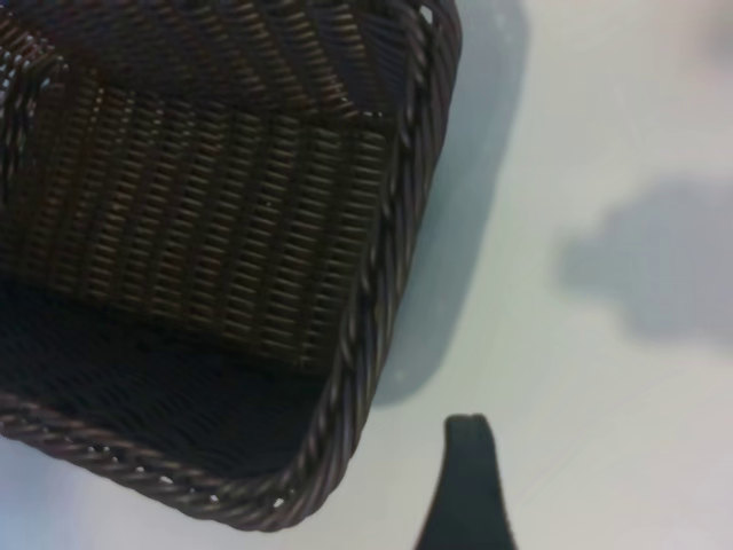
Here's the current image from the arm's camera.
Quick sanity check: pixel [339, 528] more than 20 centimetres out from the camera? Write 1 for yes and 0 for no.
1
